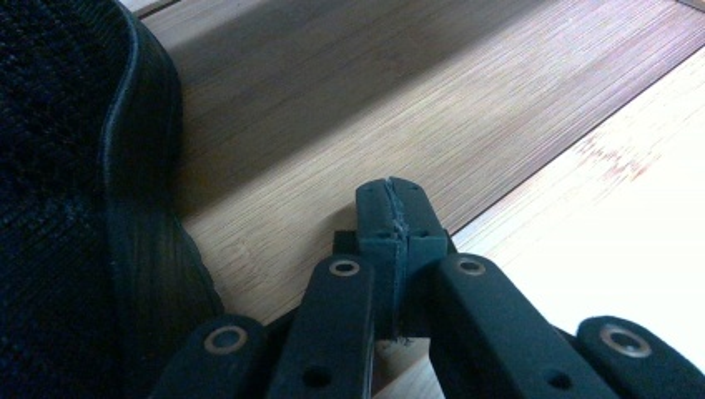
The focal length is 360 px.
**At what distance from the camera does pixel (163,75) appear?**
14.5 cm.

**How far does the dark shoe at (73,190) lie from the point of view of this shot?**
8.7 cm.

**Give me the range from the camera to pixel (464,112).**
13.5 cm.

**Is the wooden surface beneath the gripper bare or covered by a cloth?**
Bare, not covered

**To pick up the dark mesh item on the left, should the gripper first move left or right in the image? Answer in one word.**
Left

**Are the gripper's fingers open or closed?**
Closed, tips together

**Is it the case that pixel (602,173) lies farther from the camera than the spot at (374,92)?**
Nope.

